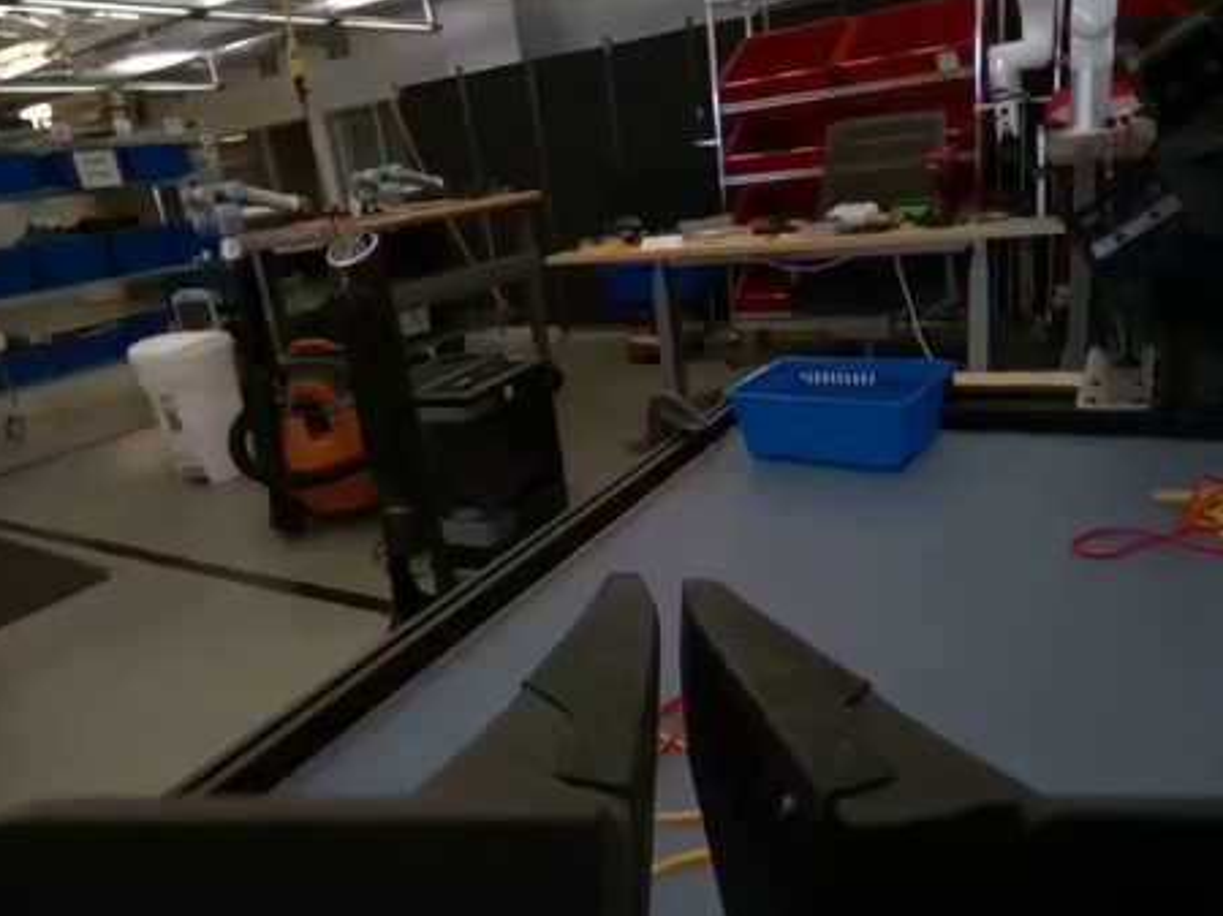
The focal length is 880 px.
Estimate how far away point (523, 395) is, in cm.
260.5
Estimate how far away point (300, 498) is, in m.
3.05
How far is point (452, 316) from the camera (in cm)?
471.2
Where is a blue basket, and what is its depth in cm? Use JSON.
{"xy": [832, 409], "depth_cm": 65.3}
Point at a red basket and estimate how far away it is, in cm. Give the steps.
Pixel: (778, 66)
Edge pixels: (723, 72), (832, 54)
Size in the image = √((832 − 723)² + (72 − 54)²) = 110 px
Physical size ≈ 48.0 cm
Depth = focal length × physical size / size in the image = 880 × 48.0 / 110 = 384.0 cm
